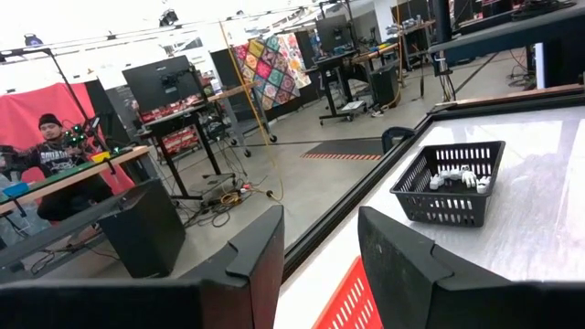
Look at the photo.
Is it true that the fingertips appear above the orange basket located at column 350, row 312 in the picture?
yes

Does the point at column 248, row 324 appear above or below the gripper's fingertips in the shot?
below

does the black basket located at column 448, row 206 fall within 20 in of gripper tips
yes

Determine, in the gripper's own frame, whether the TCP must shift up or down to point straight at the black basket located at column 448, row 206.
down

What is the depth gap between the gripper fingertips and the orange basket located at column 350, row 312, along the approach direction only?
about 3.8 in

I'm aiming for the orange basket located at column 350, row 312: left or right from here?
right

